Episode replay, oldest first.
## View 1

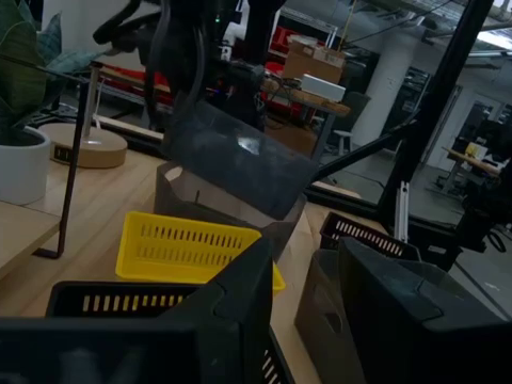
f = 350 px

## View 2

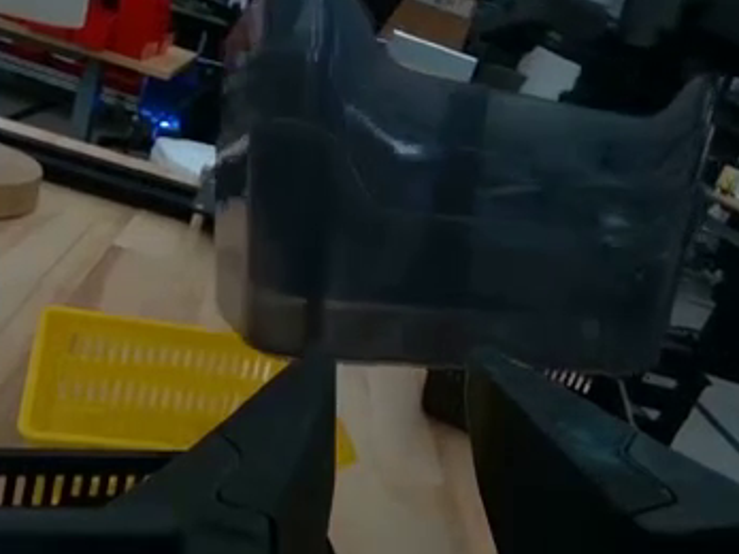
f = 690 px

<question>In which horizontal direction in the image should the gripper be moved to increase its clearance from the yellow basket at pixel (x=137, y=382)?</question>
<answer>right</answer>
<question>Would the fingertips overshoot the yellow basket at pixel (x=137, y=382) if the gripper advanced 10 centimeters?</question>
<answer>No.</answer>
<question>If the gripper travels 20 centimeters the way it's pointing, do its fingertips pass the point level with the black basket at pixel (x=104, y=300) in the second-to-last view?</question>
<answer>Yes.</answer>
